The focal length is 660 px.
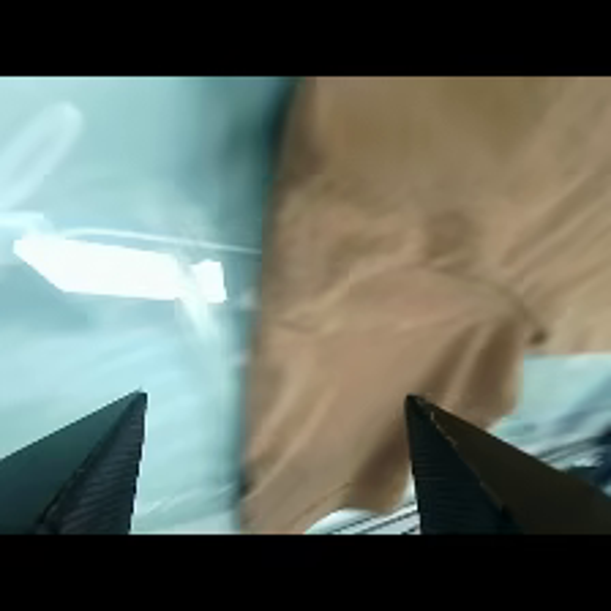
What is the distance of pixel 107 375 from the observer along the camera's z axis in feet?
0.614

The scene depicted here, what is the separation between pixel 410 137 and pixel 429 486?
12.4 cm

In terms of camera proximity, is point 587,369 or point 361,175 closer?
point 361,175

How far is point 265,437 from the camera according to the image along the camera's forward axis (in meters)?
0.268

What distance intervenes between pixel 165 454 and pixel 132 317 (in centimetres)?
7.3

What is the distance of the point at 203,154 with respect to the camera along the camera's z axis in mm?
156

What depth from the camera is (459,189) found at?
0.759ft

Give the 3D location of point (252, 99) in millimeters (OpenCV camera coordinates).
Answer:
(-8, -51, 154)

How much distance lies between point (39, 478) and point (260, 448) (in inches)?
7.74

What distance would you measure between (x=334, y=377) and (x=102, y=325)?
0.391 feet

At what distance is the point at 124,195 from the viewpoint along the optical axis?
0.494 feet

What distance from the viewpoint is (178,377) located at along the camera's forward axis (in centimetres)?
20.8

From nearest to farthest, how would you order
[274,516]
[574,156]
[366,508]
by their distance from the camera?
1. [574,156]
2. [274,516]
3. [366,508]

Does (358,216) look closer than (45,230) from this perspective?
No

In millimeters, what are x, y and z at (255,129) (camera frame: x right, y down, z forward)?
(-7, -46, 161)

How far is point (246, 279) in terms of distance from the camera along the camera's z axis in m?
0.196

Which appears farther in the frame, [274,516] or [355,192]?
[274,516]

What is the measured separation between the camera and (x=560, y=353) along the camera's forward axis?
1.420ft

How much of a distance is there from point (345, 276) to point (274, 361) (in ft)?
0.129

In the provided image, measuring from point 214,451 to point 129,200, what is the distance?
126mm

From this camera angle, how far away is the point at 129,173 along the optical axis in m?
0.148

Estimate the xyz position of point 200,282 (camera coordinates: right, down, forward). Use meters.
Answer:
(-0.024, -0.009, 0.184)

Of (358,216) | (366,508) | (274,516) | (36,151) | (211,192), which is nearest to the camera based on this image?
(36,151)
